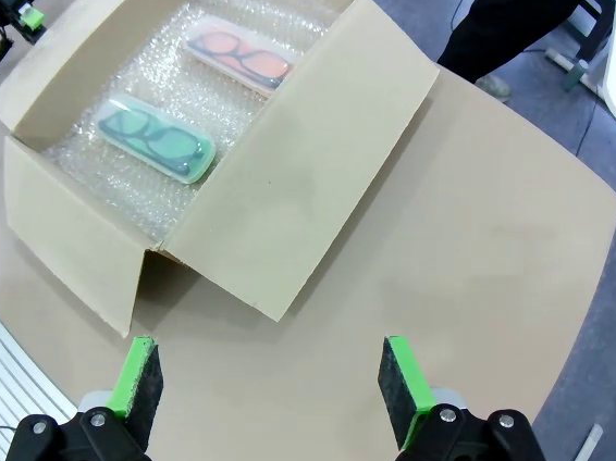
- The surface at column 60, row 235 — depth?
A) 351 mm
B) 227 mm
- A)
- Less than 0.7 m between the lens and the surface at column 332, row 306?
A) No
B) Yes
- B)
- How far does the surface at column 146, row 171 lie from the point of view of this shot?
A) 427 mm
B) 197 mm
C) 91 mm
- A)
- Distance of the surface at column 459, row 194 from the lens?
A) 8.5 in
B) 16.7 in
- B)
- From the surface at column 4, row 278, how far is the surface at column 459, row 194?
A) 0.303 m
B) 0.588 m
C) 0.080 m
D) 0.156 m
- B)
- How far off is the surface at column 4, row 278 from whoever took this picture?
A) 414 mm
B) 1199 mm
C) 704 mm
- A)
